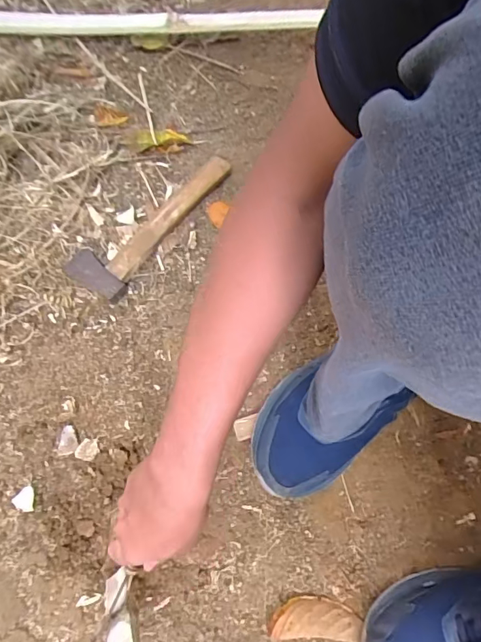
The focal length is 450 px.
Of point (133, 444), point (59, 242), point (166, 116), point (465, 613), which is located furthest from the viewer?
point (166, 116)

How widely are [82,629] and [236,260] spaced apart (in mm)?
440

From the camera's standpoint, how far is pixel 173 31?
778 mm

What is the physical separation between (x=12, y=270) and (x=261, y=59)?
1.861 ft

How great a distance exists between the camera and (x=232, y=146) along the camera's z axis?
72.4 centimetres

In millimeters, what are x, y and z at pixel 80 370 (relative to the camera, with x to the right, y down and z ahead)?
(-206, 64, 583)

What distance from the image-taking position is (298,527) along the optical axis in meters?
0.507

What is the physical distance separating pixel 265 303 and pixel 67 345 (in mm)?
378

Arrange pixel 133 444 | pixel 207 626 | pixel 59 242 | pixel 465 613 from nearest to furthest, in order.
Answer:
1. pixel 465 613
2. pixel 207 626
3. pixel 133 444
4. pixel 59 242

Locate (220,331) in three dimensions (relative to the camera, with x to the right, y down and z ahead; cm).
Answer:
(-1.4, 0.7, 31.3)

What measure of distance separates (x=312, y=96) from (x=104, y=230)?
1.554 feet

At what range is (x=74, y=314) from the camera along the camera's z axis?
1.964 feet

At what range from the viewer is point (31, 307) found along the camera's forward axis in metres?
0.601

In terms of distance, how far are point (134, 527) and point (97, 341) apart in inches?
10.93

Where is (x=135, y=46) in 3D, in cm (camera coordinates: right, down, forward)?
(-18.9, -49.5, 81.5)

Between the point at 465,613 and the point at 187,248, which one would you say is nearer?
the point at 465,613

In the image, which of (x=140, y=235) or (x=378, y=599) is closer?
(x=378, y=599)

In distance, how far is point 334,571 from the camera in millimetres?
491

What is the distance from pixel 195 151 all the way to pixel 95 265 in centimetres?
25.1

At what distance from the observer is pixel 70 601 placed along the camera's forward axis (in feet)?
1.602

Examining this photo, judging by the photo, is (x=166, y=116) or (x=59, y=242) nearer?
(x=59, y=242)

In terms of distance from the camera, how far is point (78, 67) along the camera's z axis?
0.800m

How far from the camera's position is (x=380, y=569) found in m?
0.495
